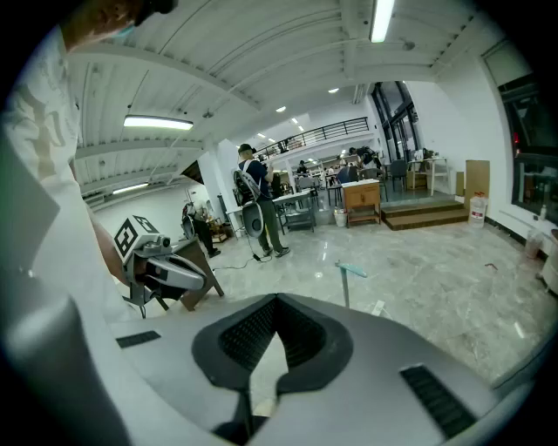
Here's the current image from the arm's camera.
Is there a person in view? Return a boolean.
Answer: true
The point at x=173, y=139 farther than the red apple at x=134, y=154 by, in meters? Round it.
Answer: No red apple in view, so I can't say.
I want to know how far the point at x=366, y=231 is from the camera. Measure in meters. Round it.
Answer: The camera depth at the point at x=366, y=231 is 1.9 m.
